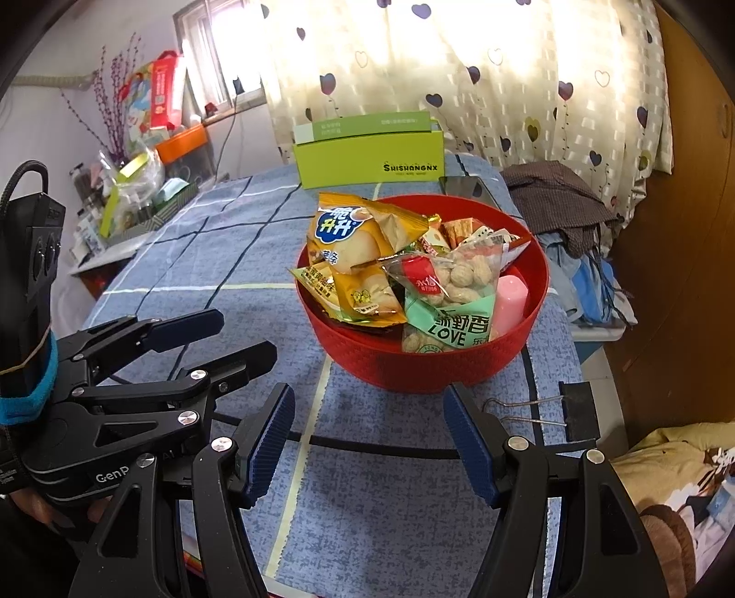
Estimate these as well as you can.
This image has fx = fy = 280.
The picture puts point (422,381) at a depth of 17.7 centimetres.
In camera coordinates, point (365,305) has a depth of 16.0 centimetres.
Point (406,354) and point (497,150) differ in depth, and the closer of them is point (406,354).
